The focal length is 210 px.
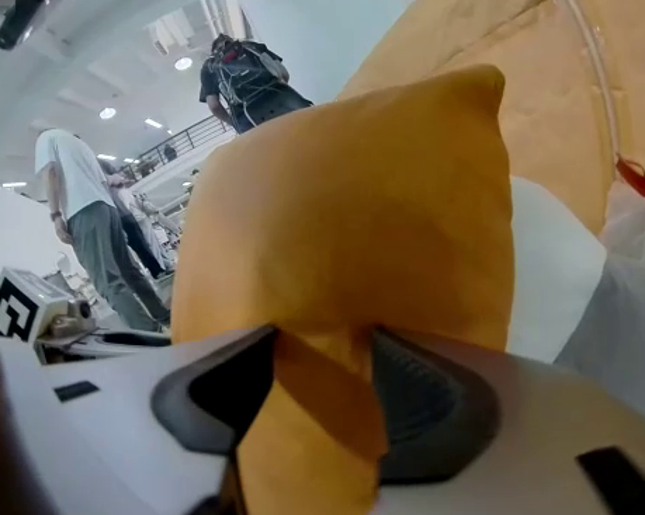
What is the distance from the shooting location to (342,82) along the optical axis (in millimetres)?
981

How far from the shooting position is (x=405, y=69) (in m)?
0.543

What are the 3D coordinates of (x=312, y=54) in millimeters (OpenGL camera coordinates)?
(-58, 1389, -1054)

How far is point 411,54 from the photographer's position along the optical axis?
47.9 centimetres

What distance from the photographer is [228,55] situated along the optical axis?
0.818 m

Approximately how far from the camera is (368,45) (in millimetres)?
636

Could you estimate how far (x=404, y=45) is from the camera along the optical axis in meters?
0.475

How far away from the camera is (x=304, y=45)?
3.505 ft

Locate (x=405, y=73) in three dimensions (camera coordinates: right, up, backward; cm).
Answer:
(30.7, 64.1, -55.6)

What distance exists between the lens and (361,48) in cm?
68.0

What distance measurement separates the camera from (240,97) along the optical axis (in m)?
0.923

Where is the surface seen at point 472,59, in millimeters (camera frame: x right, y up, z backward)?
(400, 488, -333)
